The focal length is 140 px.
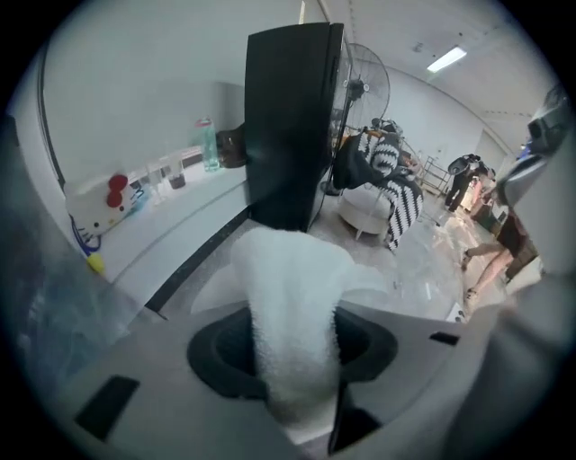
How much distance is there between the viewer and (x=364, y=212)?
84.4 cm

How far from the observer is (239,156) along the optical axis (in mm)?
671

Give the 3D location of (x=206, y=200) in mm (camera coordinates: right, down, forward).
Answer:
(-382, -139, 552)

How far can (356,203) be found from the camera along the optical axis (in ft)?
2.902

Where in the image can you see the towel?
(293, 279)

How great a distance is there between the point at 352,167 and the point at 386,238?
21.28 inches

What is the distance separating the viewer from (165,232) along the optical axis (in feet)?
1.328

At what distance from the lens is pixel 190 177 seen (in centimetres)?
52.4

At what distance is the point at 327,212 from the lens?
3.687 feet

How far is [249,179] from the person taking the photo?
0.742m

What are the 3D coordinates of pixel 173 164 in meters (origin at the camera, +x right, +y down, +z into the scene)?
(-0.471, -0.267, 0.411)

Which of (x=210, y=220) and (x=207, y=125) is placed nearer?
(x=207, y=125)

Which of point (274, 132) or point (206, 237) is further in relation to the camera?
point (206, 237)

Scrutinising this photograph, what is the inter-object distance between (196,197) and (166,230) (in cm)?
18.0

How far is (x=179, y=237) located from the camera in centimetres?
48.0

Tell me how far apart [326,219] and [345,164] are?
0.477m

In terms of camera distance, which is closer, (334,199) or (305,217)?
(305,217)

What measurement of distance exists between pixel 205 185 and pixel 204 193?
0.036 metres
